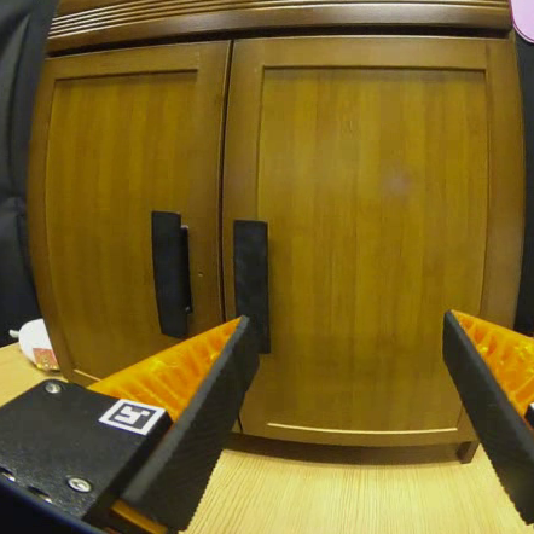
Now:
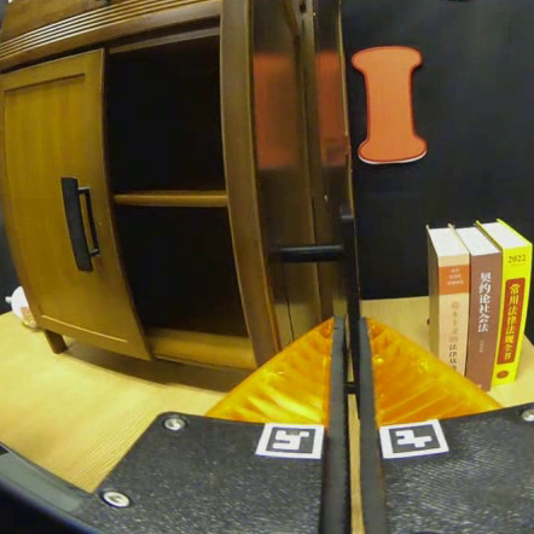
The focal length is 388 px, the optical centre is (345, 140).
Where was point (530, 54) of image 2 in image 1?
out of view
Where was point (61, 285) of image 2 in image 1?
[111, 334]
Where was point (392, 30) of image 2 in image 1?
hidden
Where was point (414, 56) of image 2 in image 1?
hidden
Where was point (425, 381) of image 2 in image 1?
on the gripper
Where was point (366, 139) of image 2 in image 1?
hidden
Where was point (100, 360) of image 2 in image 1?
hidden
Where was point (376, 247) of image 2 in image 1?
hidden
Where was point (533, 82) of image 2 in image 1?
out of view
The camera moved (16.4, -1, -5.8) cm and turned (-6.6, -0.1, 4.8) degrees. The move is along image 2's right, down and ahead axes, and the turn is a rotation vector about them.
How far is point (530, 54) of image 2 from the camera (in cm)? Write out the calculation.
Same point in image 1: out of view, so can't triangulate
Depth ~ 75.6 cm
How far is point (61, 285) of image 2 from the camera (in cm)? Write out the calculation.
Same point in image 1: (111, 334)
Lens distortion: too large to triangulate
Depth ~ 39.6 cm
